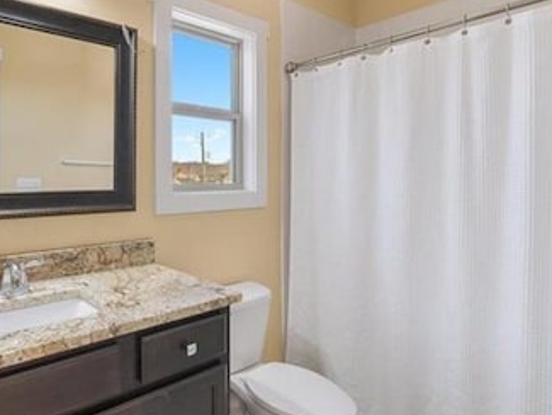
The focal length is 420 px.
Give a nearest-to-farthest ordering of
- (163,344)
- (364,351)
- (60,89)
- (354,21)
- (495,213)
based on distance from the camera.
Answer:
(163,344) < (60,89) < (495,213) < (364,351) < (354,21)

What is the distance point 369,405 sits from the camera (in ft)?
7.52

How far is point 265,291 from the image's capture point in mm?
2045

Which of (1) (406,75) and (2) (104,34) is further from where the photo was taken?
(1) (406,75)

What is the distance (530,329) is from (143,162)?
1602mm

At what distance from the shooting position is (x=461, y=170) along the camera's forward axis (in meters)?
1.94

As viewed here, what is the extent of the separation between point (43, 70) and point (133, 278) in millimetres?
848

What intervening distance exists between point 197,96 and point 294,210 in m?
0.84

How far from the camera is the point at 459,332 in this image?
1.99m

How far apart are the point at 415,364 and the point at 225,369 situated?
1080 millimetres

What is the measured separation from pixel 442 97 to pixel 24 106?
1726 mm

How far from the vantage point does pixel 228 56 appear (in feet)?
7.21

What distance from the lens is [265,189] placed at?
2290 mm

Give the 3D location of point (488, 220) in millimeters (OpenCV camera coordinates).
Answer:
(802, 36, 1891)

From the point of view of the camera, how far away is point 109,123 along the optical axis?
1.56 meters

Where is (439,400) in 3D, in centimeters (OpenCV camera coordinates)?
(66, 82, 208)

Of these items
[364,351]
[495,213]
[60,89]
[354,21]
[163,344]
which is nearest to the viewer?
[163,344]

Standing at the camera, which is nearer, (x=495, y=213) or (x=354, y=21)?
(x=495, y=213)

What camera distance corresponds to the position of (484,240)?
1907mm

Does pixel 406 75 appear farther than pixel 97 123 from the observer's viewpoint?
Yes

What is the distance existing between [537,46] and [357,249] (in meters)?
1.11

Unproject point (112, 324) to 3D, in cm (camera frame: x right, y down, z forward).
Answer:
(-44, 30, 105)

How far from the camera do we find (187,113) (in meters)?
1.99
